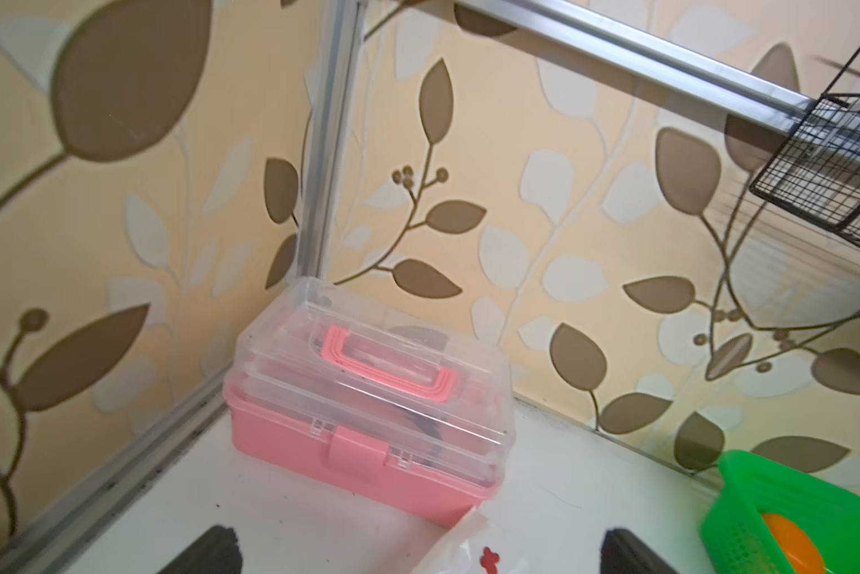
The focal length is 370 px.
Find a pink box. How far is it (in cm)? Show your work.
Pixel: (369, 399)
Opposite edges: (236, 350), (508, 449)
Size in the image = √((508 − 236)² + (449 − 350)²) = 289 px
Physical size ≈ 24.8 cm
Distance from the camera = focal length × physical size ÷ size in the image = 370 × 24.8 ÷ 289 = 31.8 cm
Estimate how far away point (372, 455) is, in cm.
31.9
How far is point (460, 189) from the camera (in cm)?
48.7
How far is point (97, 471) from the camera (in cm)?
33.6
